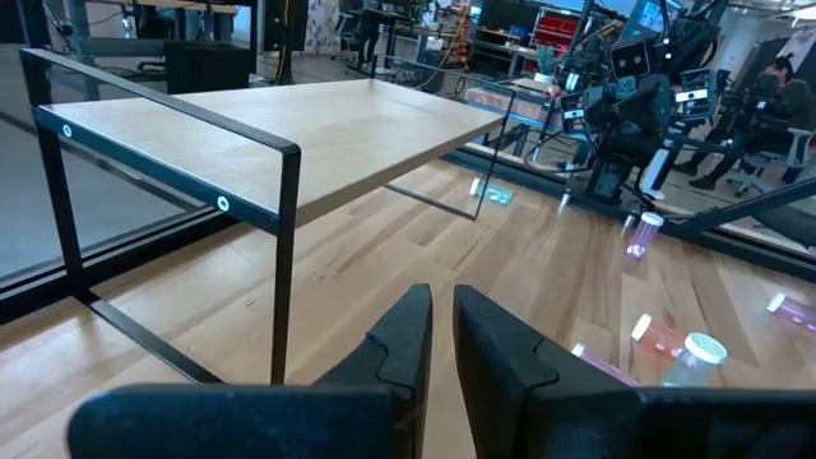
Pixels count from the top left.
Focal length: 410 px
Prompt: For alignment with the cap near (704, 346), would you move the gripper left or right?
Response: For the cap near (704, 346), it's right.

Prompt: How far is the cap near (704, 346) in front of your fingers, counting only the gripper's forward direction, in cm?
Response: 16.8 cm in the pointing direction.

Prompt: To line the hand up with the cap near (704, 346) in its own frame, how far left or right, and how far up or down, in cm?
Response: It's 21.3 cm right and 13.2 cm down in the gripper's frame.

